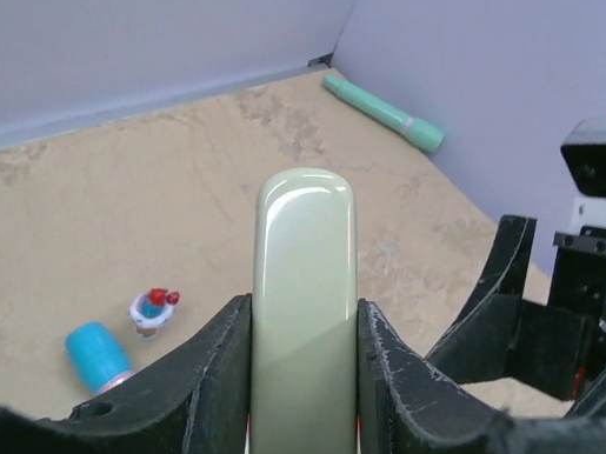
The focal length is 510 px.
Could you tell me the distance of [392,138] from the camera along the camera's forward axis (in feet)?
2.87

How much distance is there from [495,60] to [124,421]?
808mm

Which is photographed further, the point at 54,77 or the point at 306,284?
the point at 54,77

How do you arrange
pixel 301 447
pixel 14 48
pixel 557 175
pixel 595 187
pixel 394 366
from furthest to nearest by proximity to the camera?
pixel 557 175 → pixel 14 48 → pixel 595 187 → pixel 301 447 → pixel 394 366

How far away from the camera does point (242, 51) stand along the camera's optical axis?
0.82 m

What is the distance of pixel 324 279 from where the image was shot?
13.1 cm

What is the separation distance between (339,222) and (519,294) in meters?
0.21

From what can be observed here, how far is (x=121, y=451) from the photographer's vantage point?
4.8 cm

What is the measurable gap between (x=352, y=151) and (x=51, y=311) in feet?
1.62

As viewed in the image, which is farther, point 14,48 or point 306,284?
point 14,48

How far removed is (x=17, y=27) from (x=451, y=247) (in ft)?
2.03

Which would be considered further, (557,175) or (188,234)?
(557,175)

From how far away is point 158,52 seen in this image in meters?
0.71

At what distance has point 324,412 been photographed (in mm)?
125

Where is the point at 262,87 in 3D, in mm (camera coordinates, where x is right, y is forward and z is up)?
(-66, 854, 234)

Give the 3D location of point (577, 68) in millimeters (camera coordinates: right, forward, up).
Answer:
(378, 671, 218)

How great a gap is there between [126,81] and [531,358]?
63.2 centimetres

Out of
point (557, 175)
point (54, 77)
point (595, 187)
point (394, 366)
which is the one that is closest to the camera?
point (394, 366)

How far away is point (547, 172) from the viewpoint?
29.54 inches

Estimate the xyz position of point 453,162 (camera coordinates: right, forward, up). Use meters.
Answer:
(0.265, 0.871, 0.112)

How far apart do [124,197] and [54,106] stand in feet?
0.52

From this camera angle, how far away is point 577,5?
0.65 meters

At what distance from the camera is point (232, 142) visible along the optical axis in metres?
0.75
